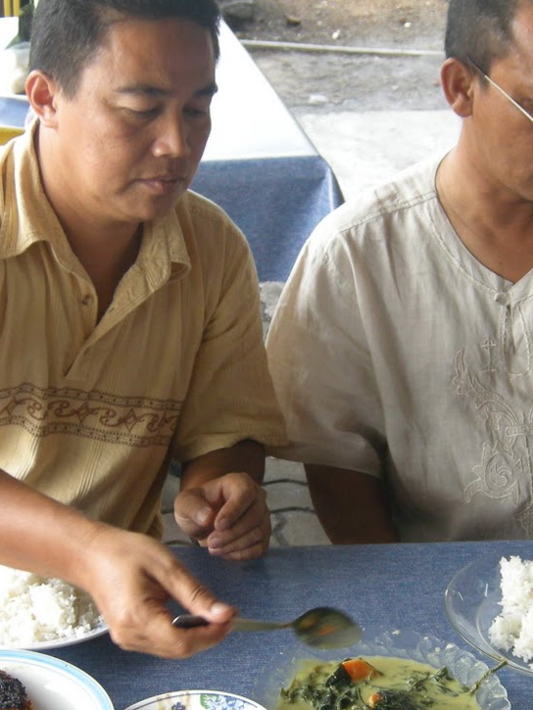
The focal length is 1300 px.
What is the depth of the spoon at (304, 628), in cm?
156.0
